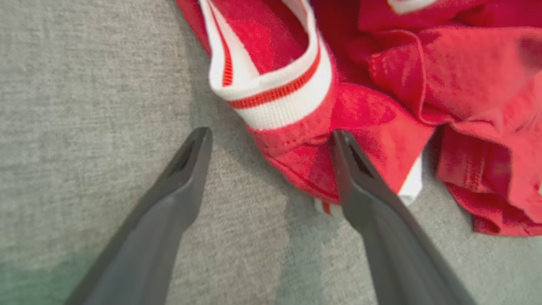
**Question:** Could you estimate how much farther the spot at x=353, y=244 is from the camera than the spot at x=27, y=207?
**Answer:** Approximately 4.9cm.

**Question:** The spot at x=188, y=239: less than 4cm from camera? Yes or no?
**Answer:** no

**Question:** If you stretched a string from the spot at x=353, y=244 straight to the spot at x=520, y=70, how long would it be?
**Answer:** They're about 8.3cm apart.

